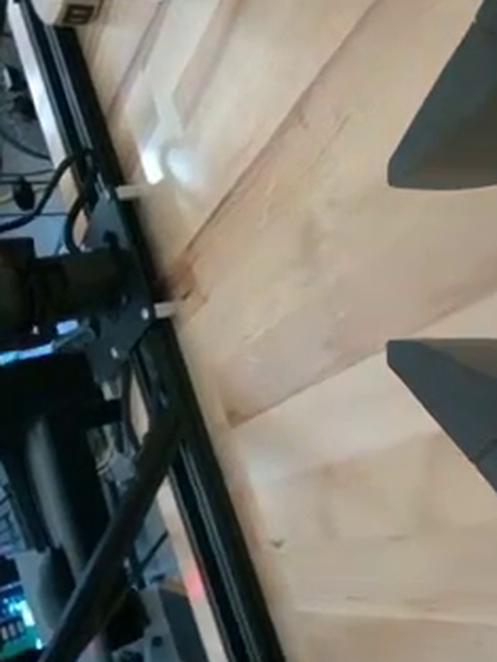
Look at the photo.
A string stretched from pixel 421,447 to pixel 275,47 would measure 22.4 cm.
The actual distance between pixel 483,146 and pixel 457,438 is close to 3.7 cm.
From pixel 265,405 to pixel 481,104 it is 39.9 cm.
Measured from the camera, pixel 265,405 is 46.5 cm away.
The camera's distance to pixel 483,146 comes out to 8.5 cm.
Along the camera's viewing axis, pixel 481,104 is 7.3 cm out.
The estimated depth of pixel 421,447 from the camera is 33.2 cm.
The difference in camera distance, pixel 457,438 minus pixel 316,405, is -33.2 cm.
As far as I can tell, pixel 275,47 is 36.8 cm from the camera.
